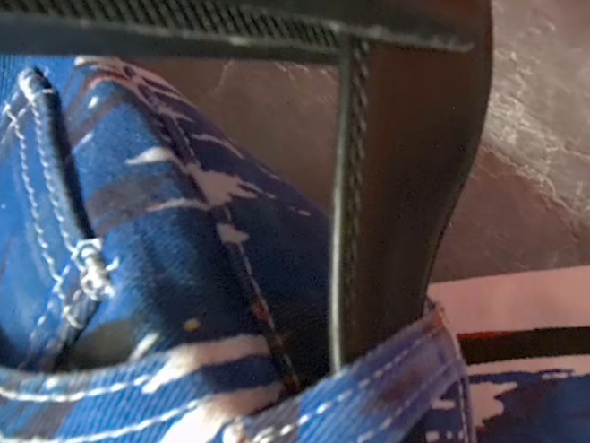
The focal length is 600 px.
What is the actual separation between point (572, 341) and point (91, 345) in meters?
0.142

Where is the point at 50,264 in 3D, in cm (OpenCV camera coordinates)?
(-4.5, 0.8, 12.6)

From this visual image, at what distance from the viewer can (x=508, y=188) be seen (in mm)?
200

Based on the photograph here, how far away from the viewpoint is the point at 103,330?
115 millimetres

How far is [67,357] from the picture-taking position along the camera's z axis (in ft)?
0.390

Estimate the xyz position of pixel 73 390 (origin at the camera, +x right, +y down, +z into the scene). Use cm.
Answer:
(-3.6, 2.7, 11.1)

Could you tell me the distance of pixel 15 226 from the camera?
13.7 centimetres

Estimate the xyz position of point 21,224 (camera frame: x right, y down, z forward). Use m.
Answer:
(-0.053, 0.001, 0.135)

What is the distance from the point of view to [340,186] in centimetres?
9.4

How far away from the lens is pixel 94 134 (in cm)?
13.4

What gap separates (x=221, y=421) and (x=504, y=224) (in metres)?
0.137

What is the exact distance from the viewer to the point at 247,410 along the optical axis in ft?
0.303

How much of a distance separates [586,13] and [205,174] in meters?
0.155

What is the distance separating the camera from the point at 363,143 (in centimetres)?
9.4

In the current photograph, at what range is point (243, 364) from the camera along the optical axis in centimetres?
9.9
